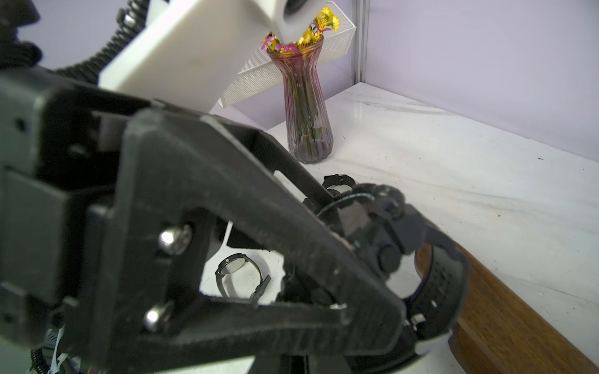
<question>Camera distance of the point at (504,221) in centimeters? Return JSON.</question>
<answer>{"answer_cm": 30.7}</answer>
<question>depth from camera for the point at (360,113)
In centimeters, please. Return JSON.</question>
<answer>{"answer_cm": 57.1}</answer>
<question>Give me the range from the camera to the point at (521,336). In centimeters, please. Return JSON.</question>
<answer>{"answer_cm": 16.1}</answer>
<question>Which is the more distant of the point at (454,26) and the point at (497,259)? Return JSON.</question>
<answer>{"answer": "point at (454,26)"}</answer>
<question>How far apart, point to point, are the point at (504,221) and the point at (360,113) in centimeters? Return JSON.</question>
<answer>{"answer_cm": 37.4}</answer>
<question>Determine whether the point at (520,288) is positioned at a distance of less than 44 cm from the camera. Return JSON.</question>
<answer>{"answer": true}</answer>
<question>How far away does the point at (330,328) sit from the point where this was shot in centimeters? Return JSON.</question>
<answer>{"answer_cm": 6.0}</answer>
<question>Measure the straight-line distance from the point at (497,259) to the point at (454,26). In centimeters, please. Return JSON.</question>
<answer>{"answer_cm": 44.9}</answer>
